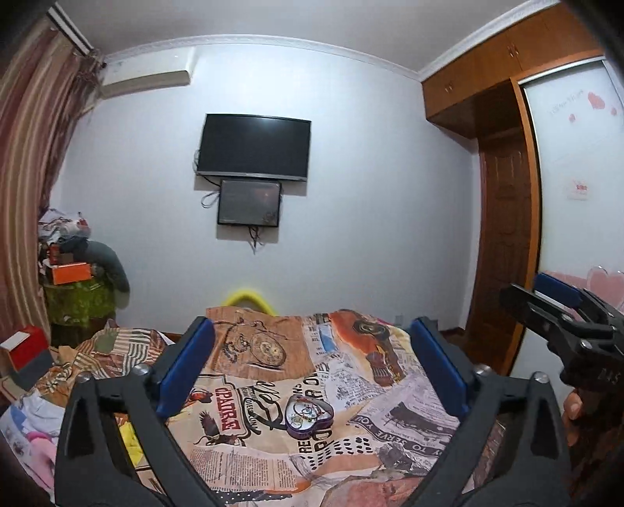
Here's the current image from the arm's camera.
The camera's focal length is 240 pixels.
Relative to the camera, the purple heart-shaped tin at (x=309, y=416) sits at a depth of 40 cm.
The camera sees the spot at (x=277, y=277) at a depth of 161 cm.
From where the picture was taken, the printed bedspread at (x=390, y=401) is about 44 cm away.
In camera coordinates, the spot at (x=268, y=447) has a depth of 32 cm.
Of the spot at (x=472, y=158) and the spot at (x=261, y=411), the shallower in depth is the spot at (x=261, y=411).
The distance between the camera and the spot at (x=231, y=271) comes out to 153 cm.
